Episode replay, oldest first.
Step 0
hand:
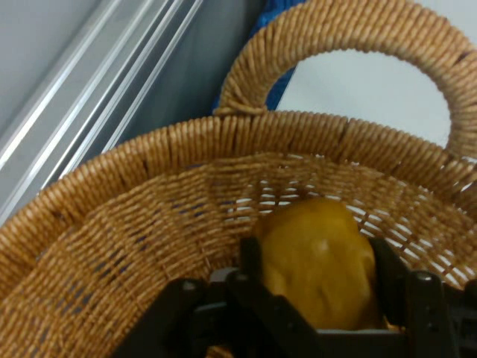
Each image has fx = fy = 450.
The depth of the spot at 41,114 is 381 mm.
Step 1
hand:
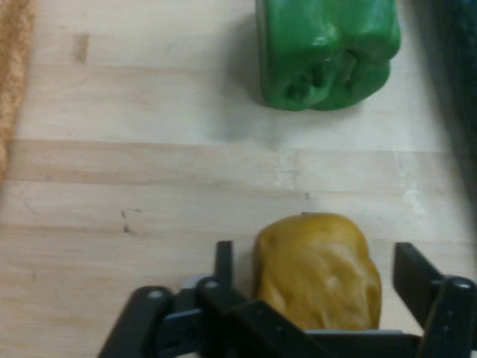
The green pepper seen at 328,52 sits 199 mm from the camera.
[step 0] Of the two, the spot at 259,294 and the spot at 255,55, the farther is the spot at 255,55.
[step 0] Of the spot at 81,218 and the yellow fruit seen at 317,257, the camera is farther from the spot at 81,218.
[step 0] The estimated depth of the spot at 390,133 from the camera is 184 mm.
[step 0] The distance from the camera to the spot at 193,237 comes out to 229 mm.
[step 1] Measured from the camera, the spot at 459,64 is 241 mm away.
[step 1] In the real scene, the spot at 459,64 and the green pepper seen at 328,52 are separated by 88 mm, point to point.
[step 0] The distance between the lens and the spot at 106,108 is 395 mm.
